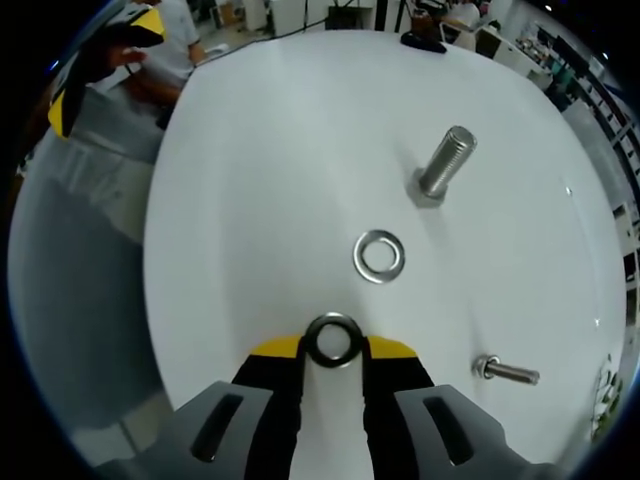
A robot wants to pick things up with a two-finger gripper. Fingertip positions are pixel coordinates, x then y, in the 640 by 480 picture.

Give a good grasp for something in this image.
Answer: [[415, 134], [471, 205]]

